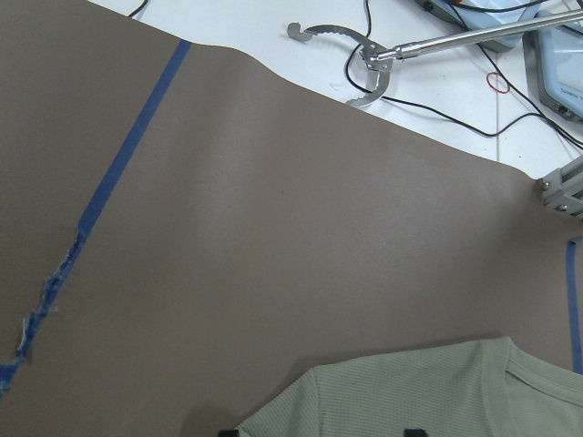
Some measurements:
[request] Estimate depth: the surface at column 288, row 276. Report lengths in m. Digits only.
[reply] 0.31
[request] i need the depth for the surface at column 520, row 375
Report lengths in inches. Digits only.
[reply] 13
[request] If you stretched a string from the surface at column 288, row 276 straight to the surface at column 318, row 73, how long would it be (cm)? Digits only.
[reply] 35
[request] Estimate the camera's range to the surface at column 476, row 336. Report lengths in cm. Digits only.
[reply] 33
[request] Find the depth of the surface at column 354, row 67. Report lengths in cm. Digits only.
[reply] 58
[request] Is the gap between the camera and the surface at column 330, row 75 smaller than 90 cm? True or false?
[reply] True.
